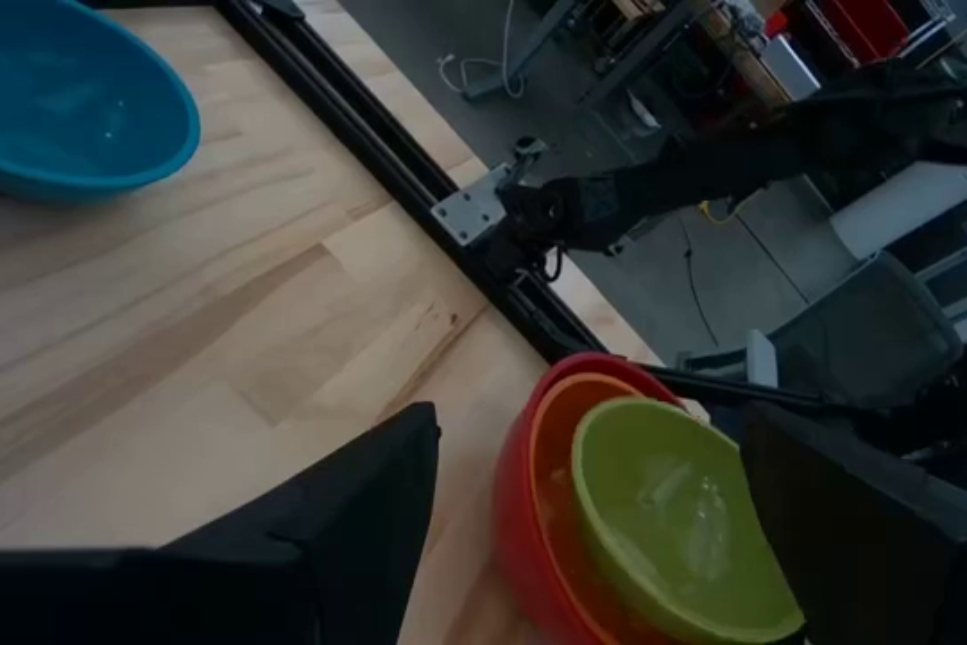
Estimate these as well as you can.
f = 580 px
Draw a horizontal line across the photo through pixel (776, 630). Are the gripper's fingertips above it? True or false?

True

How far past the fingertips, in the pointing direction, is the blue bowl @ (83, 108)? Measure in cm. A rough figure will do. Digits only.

30

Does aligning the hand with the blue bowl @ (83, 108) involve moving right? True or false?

False

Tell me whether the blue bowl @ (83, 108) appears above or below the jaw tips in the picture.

Above

